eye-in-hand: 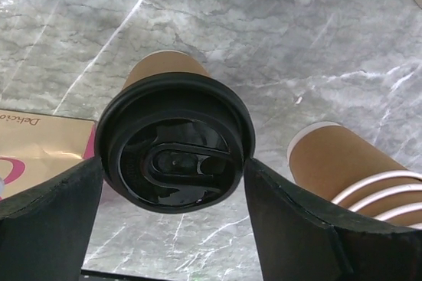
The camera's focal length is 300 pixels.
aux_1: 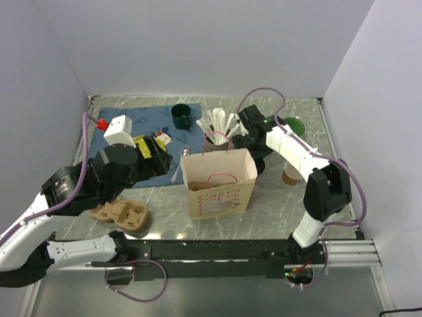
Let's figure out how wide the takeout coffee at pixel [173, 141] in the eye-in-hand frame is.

~0.078 metres.

